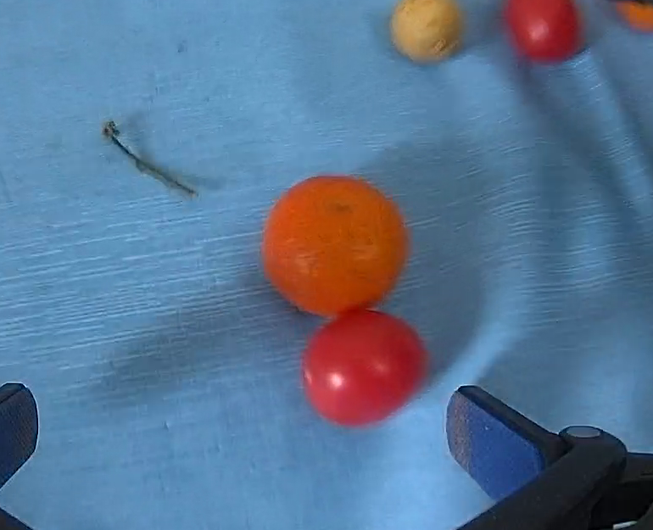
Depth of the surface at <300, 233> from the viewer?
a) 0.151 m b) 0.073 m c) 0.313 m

a

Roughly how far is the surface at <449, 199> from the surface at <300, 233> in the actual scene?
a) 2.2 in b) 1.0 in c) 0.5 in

a

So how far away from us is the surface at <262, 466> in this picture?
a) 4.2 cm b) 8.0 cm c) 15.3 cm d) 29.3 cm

c

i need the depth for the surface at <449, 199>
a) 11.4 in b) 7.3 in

b

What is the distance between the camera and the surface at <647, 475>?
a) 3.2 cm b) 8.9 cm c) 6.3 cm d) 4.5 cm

b

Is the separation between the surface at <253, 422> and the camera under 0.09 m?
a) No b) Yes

a

